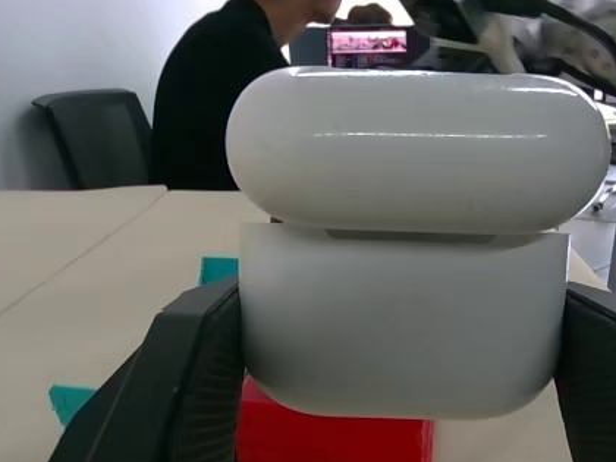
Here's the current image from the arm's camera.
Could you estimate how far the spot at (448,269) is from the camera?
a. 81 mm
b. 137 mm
a
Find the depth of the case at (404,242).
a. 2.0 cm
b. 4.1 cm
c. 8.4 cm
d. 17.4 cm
c
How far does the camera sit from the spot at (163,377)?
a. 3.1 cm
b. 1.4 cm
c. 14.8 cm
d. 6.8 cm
d
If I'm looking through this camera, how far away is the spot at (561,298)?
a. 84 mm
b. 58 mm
a
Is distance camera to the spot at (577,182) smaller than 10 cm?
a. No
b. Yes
b
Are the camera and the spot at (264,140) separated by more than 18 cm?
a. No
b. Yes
a
